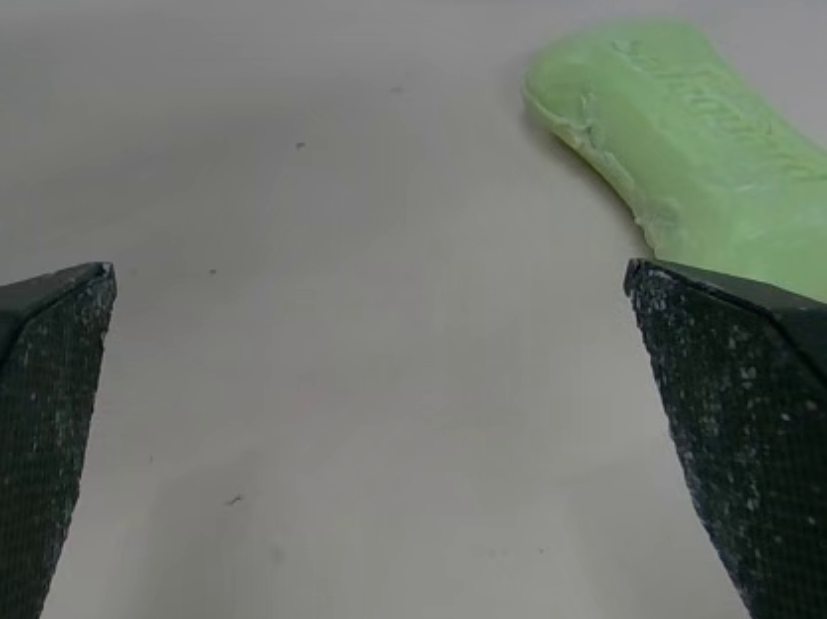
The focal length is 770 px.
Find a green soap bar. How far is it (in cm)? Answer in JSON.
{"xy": [728, 191], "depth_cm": 15.4}
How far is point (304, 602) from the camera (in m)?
0.120
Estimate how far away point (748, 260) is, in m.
0.145
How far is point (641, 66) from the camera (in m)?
0.173
